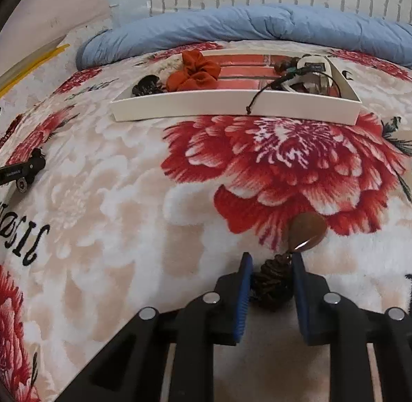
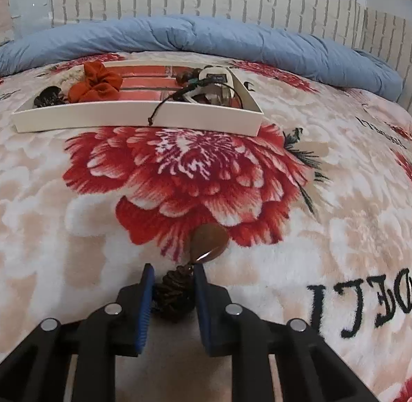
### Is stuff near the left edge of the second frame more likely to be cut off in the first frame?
No

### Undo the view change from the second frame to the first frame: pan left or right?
Right

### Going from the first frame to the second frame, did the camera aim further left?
No

